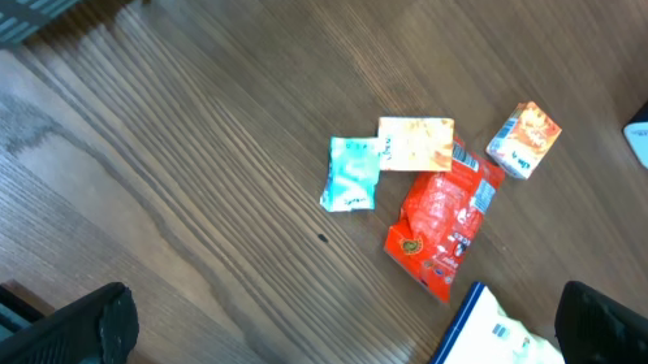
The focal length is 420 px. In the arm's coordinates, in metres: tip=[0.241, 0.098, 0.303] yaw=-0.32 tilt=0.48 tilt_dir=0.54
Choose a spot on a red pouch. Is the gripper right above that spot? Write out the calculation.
Red pouch: at (431, 234)
Where the gripper would land: (236, 157)
Error right in the image ~ 0.189 m
Error up in the image ~ -0.080 m
Image right, in the arm's axes = (cos(yaw), sin(yaw)) = (cos(-0.32), sin(-0.32)) = (0.949, -0.315)
Image up, in the arm's axes = (-sin(yaw), cos(yaw)) = (0.315, 0.949)
Move = error right * image right + error up * image up = 0.189 * (0.949, -0.315) + (-0.080) * (0.315, 0.949) = (0.154, -0.135) m
New position = tip + move = (0.241, 0.098) + (0.154, -0.135) = (0.395, -0.037) m
Length of the move = sqrt(0.154**2 + (-0.135)**2) = 0.205 m
Lined up (within 0.02 m)? 0.205 >= 0.02, so no
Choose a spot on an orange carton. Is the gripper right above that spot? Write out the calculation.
Orange carton: at (521, 143)
Where the gripper would land: (236, 157)
Error right in the image ~ 0.304 m
Error up in the image ~ 0.012 m
Image right, in the arm's axes = (cos(yaw), sin(yaw)) = (cos(-0.32), sin(-0.32)) = (0.949, -0.315)
Image up, in the arm's axes = (-sin(yaw), cos(yaw)) = (0.315, 0.949)
Move = error right * image right + error up * image up = 0.304 * (0.949, -0.315) + 0.012 * (0.315, 0.949) = (0.292, -0.084) m
New position = tip + move = (0.241, 0.098) + (0.292, -0.084) = (0.533, 0.014) m
Length of the move = sqrt(0.292**2 + (-0.084)**2) = 0.304 m
Lined up (within 0.02 m)? 0.304 >= 0.02, so no
